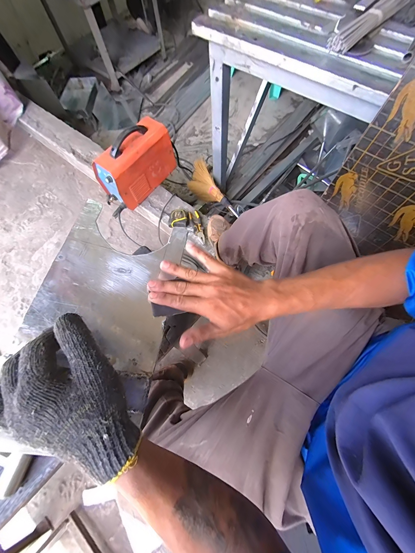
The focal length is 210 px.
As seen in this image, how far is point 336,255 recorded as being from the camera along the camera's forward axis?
402mm

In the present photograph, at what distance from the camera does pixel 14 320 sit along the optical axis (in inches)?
37.97

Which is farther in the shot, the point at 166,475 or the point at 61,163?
the point at 61,163

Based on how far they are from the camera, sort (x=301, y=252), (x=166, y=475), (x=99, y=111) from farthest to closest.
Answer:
(x=99, y=111) → (x=301, y=252) → (x=166, y=475)

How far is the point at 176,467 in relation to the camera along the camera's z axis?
0.226 m

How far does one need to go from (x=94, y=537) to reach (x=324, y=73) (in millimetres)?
1455

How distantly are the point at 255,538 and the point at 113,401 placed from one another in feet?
0.678

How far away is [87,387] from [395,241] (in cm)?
80.5

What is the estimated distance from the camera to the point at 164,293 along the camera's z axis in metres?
0.323

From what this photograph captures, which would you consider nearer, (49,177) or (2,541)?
(2,541)

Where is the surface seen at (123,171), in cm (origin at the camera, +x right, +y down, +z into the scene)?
(-32.1, -40.1, 81.6)

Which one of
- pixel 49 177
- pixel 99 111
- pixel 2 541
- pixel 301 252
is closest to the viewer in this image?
pixel 301 252

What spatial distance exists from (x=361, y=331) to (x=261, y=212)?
12.40 inches

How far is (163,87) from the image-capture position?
1.851 metres

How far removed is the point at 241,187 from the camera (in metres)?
1.248

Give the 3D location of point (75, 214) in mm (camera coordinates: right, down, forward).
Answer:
(-702, -332, 1136)

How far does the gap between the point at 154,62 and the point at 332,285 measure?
2813 millimetres

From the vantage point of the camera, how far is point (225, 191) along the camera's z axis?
121.4cm

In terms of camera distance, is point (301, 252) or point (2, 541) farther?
point (2, 541)

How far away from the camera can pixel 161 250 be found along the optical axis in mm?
367

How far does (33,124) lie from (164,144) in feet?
2.983

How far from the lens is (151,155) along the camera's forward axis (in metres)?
0.889

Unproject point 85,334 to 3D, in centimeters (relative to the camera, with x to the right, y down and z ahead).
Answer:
(-12.3, 5.9, 21.6)
